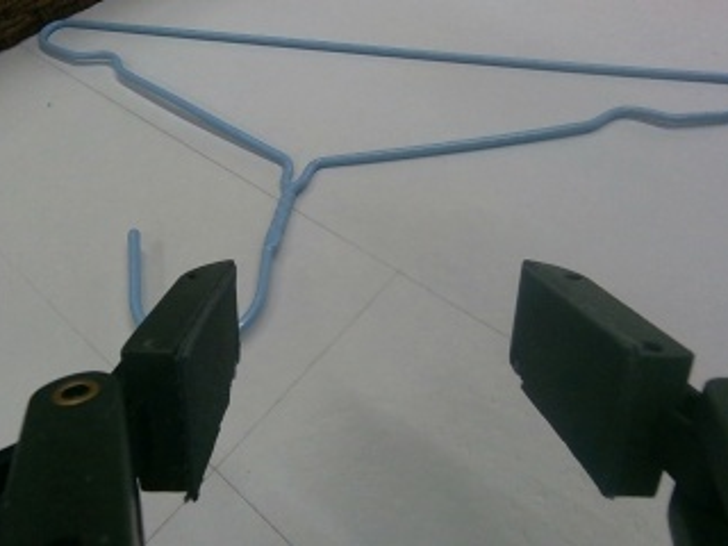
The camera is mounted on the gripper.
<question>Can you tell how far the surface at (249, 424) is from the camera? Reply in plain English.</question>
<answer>The surface at (249, 424) is at a depth of 15.2 cm.</answer>
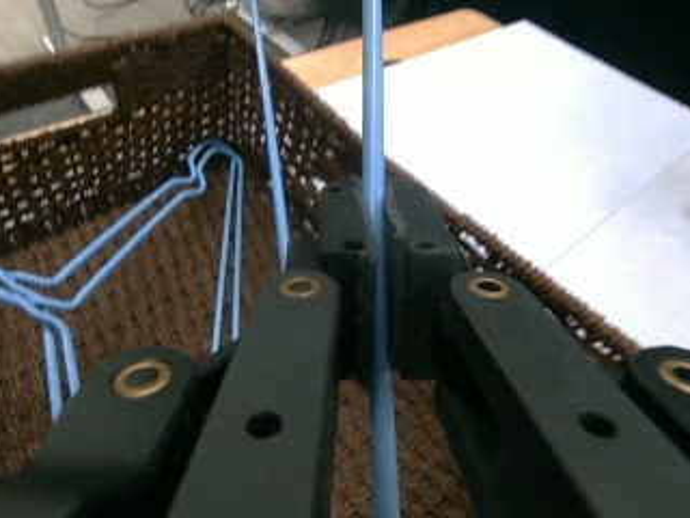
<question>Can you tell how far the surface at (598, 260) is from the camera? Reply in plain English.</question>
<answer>The surface at (598, 260) is at a depth of 40.0 cm.</answer>
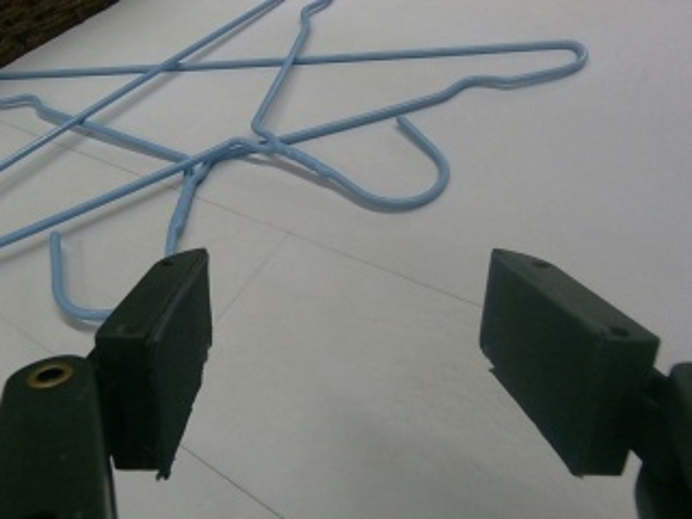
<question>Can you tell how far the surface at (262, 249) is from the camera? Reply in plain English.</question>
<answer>The surface at (262, 249) is at a depth of 19.6 cm.</answer>
